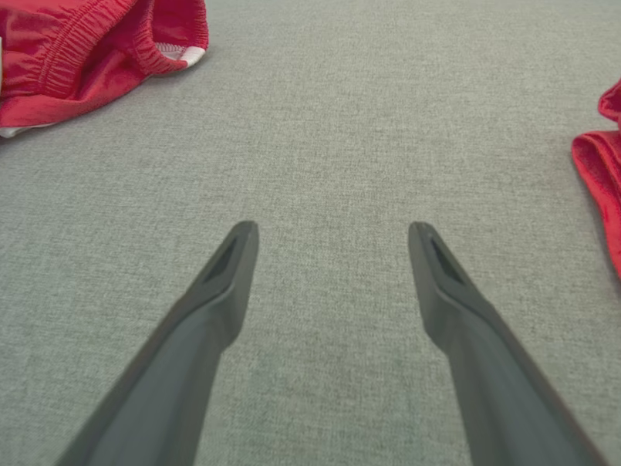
<question>Distance of the spot at (124, 263) from the lens?
1) 0.120 metres
2) 0.083 metres
3) 0.174 metres
4) 0.057 metres</question>
<answer>3</answer>
<question>how far behind the spot at (191, 176), depth-wise, is the spot at (335, 58)?
1) 0.034 metres
2) 0.126 metres
3) 0.018 metres
4) 0.066 metres</question>
<answer>4</answer>
<question>Of the spot at (394, 82) and the spot at (112, 205), which has the smaller depth?
1) the spot at (112, 205)
2) the spot at (394, 82)</question>
<answer>1</answer>
<question>In terms of distance from the camera, does the spot at (377, 302) exceed the spot at (471, 376)?
1) No
2) Yes</question>
<answer>2</answer>
<question>Work out how far the spot at (124, 263) is from the spot at (335, 58).
1) 0.199 metres
2) 0.419 metres</question>
<answer>1</answer>
